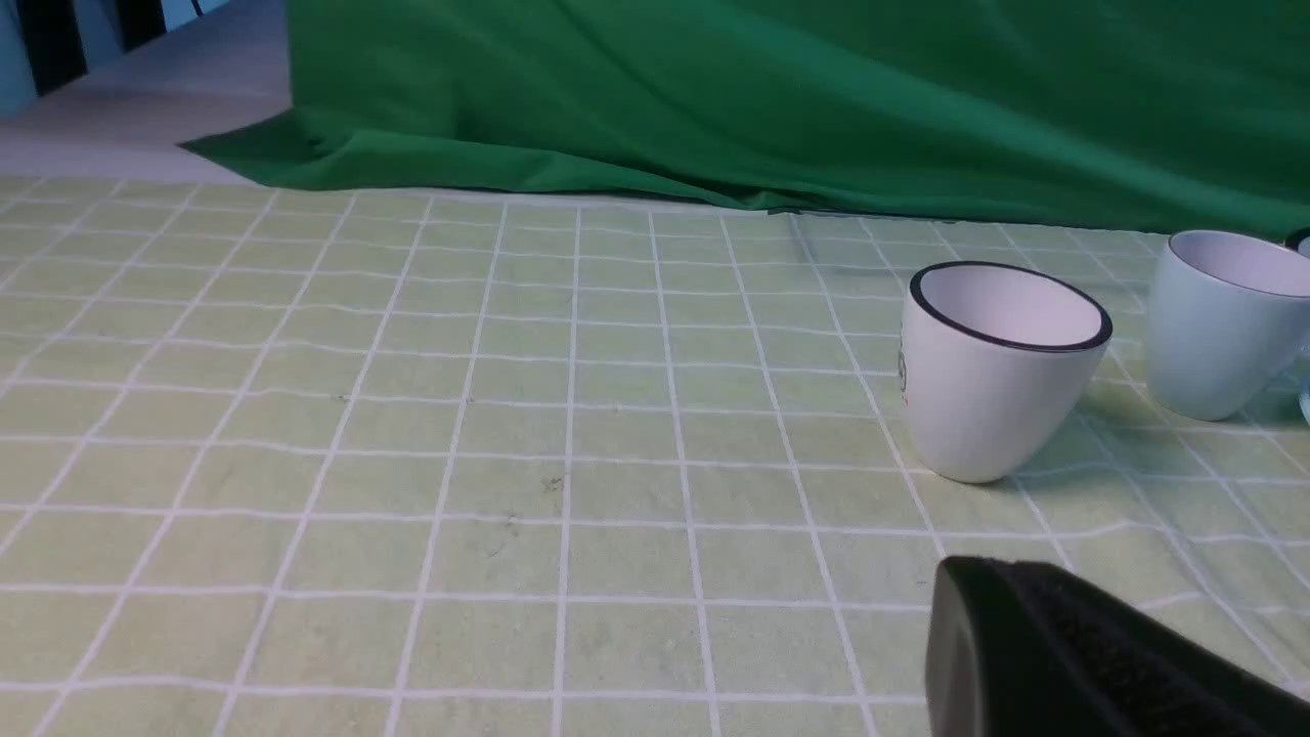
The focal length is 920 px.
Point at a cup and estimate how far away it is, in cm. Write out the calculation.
Pixel: (1218, 322)
Edges: (1228, 232), (1228, 416)
Span in pixels = 416 - 232 = 184 px
Actual span ≈ 9.1 cm
Depth = focal length * actual span / span in pixels = 920 * 9.1 / 184 = 45.5 cm
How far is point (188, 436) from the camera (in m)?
0.371
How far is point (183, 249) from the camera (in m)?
0.509
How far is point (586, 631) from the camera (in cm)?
30.3
